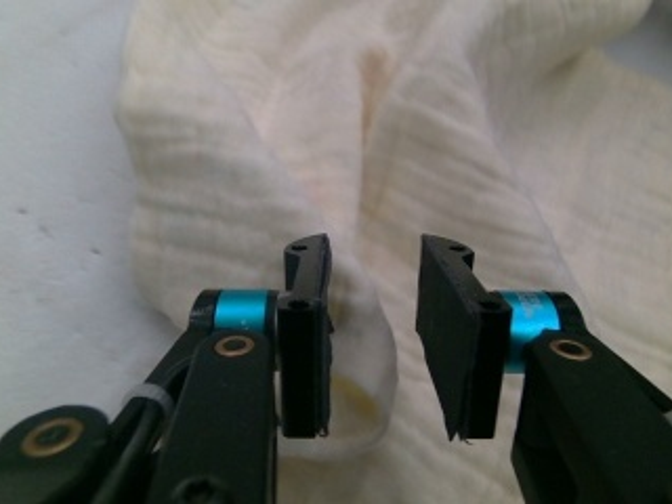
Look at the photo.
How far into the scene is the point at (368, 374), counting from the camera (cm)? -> The camera is 9.5 centimeters from the point at (368, 374).
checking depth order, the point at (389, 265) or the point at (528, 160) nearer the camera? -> It looks like the point at (389, 265) is nearer.
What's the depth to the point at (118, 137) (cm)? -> It's roughly 15.2 centimeters from the lens.
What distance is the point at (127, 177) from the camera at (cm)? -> Estimated at 14.5 centimeters.
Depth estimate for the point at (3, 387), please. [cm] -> Looks like 11.1 centimeters.
